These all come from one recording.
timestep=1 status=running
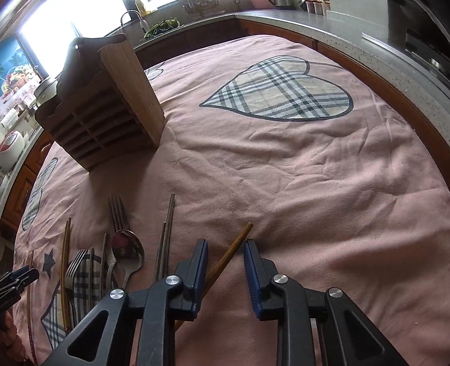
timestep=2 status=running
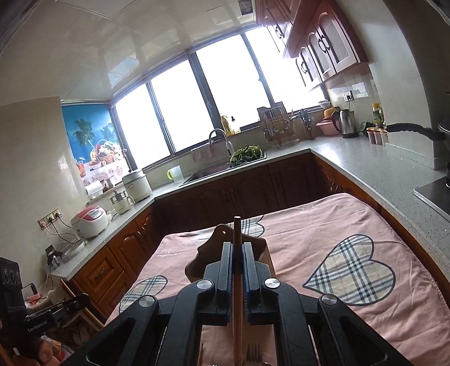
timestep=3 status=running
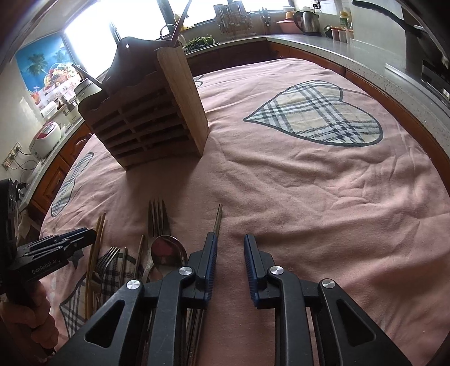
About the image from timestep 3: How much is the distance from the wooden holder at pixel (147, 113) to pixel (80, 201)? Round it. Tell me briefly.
About 0.22 meters apart.

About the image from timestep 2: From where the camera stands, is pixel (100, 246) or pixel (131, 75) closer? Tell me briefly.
Pixel (100, 246) is nearer the lens.

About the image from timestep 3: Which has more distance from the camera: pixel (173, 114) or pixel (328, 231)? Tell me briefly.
Probably pixel (173, 114).

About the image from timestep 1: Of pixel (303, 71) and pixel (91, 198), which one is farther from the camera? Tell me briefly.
Pixel (303, 71) is deeper.

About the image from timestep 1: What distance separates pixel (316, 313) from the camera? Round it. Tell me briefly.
Maybe 0.06 meters.

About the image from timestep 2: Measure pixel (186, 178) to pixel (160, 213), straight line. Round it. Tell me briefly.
About 0.48 meters.

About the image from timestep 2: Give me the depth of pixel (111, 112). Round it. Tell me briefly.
The camera is 2.25 meters from pixel (111, 112).

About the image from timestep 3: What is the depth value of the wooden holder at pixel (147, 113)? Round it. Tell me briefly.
It's 0.16 meters away.

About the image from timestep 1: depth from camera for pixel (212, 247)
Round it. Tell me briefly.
That's 0.12 meters.

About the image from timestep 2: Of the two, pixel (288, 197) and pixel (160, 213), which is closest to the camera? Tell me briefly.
Pixel (288, 197) is nearer.

